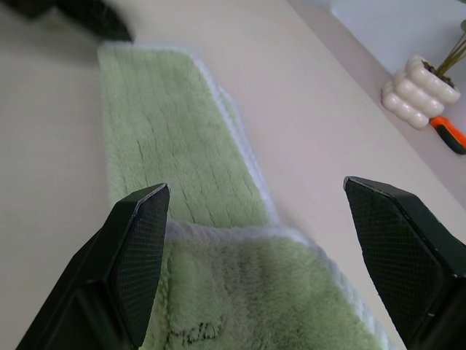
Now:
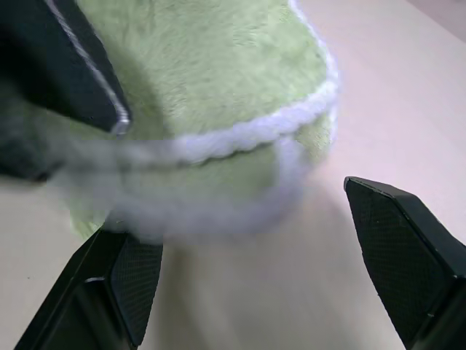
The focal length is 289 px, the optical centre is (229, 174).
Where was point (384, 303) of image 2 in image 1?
on the gripper
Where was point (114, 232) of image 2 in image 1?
on the gripper
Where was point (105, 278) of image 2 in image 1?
on the gripper
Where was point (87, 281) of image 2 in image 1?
on the gripper
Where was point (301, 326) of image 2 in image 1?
out of view
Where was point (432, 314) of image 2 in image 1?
on the gripper
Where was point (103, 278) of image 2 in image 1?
on the gripper
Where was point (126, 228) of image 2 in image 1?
on the gripper
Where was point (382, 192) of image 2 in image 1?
on the gripper
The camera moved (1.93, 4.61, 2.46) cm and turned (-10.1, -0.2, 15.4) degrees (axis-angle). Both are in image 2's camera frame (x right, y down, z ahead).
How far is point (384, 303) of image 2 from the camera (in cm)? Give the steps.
In image 1: it moves with the camera, so can't triangulate
Estimated depth ~ 7.6 cm
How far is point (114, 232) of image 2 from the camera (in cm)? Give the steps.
In image 1: it moves with the camera, so can't triangulate
Estimated depth ~ 6.8 cm
